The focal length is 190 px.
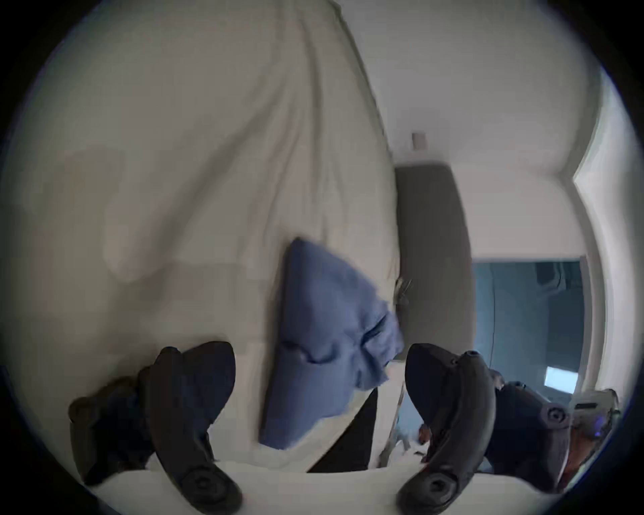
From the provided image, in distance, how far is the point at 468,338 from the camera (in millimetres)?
804

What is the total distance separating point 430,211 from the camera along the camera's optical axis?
1185 mm

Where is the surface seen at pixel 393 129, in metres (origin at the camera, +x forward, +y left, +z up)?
(1.133, -0.522, 0.943)

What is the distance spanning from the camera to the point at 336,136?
0.231 metres

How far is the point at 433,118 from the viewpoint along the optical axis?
934 mm

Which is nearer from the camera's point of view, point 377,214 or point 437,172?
point 377,214

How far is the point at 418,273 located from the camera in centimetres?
107.5

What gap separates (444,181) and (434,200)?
0.712 feet

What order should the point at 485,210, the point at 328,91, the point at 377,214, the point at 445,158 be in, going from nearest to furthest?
1. the point at 328,91
2. the point at 377,214
3. the point at 485,210
4. the point at 445,158

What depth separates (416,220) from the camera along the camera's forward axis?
120.8cm

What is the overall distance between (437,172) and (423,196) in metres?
0.302

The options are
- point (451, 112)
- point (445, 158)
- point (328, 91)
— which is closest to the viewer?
point (328, 91)

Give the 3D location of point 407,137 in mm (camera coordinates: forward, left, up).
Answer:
(1160, -643, 911)

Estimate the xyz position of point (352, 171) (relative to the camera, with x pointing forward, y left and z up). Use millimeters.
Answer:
(294, -50, 144)

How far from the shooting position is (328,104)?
20.9 centimetres

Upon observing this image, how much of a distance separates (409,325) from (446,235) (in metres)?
0.625

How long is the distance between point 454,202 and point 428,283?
0.642 m

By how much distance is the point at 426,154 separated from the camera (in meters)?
1.245

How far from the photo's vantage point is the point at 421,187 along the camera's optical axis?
1.279 m

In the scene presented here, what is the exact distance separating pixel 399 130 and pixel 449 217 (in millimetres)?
723

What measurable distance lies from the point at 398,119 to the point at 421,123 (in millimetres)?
174

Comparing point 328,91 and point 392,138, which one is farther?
point 392,138

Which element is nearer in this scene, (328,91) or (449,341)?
(328,91)
